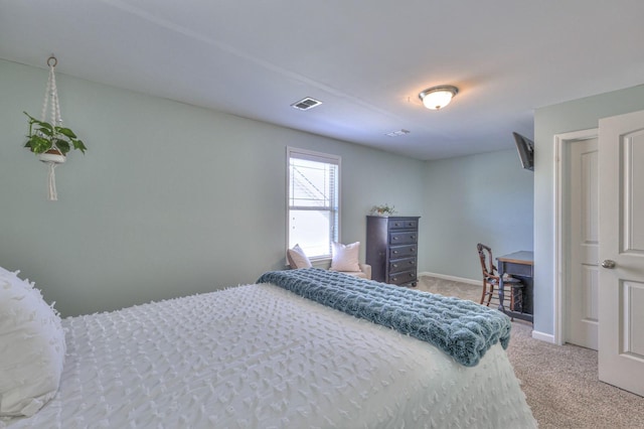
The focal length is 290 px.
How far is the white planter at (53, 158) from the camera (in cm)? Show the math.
Endpoints: (38, 156), (65, 159)
True size ≈ 18.8 cm
Apparent size = √((65 - 38)² + (159 - 156)²) = 27 px
Depth = focal length × true size / apparent size = 290 × 18.8 / 27 = 201.9 cm
